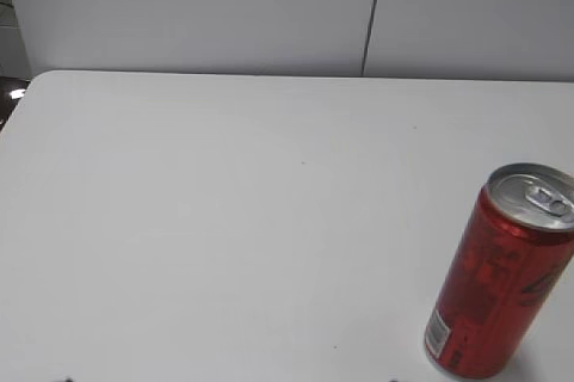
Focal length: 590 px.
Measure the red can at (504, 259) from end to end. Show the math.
Actual size ≈ 14.1 cm
Edge pixels: (441, 365), (557, 171)
Apparent size = sqrt((557 - 441)^2 + (365 - 171)^2) = 226 px
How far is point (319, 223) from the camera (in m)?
0.505
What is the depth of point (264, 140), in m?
0.587
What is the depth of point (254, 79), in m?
0.666
